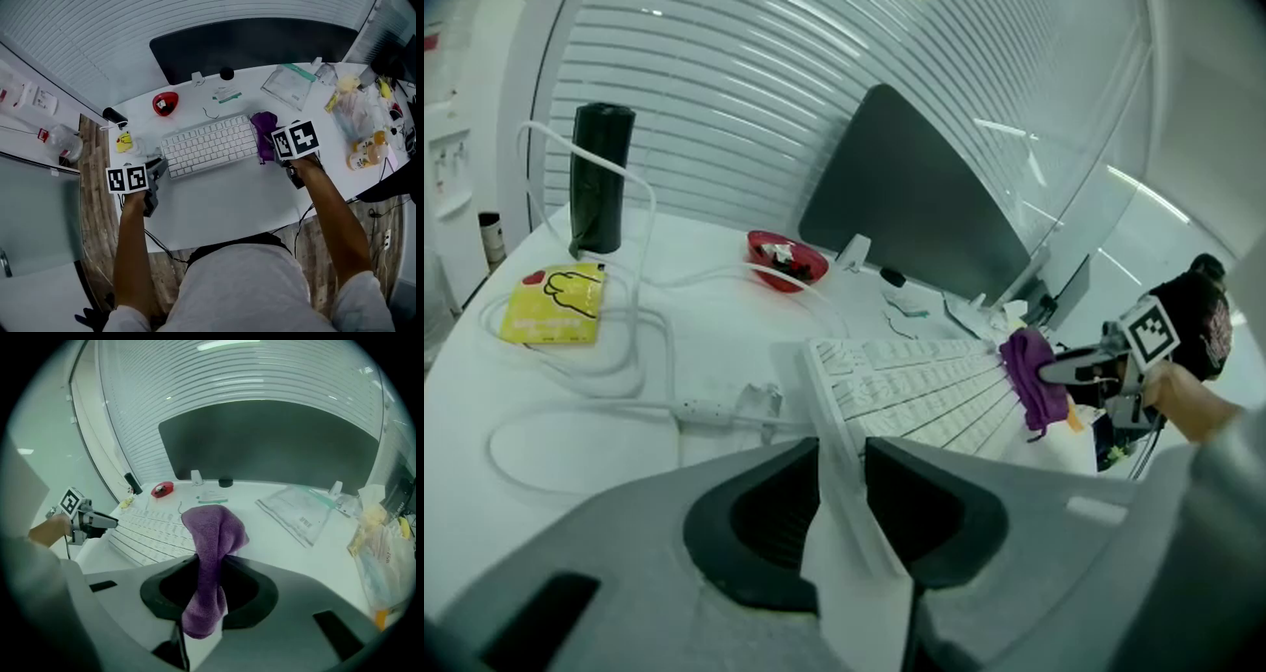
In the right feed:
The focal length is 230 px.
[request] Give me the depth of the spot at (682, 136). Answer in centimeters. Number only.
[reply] 18.8
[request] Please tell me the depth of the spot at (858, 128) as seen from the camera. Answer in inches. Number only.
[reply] 8.9
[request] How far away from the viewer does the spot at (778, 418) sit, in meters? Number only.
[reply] 0.133
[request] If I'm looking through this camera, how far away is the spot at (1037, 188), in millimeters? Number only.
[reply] 496
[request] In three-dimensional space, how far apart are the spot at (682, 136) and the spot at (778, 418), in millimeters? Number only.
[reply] 333
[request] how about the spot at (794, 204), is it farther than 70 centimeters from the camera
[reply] No
